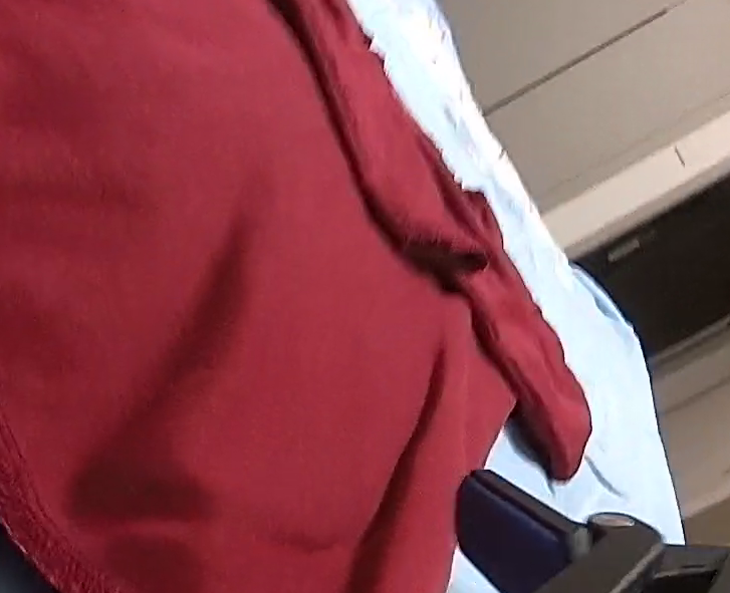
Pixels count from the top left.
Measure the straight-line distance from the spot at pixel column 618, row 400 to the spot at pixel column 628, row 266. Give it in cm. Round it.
380
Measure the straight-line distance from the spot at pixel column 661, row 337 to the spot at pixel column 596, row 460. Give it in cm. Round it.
433
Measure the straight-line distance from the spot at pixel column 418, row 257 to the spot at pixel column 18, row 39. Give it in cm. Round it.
21
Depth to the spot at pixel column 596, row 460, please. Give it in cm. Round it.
57
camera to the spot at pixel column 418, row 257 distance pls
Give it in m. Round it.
0.35
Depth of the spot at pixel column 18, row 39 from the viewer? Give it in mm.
168
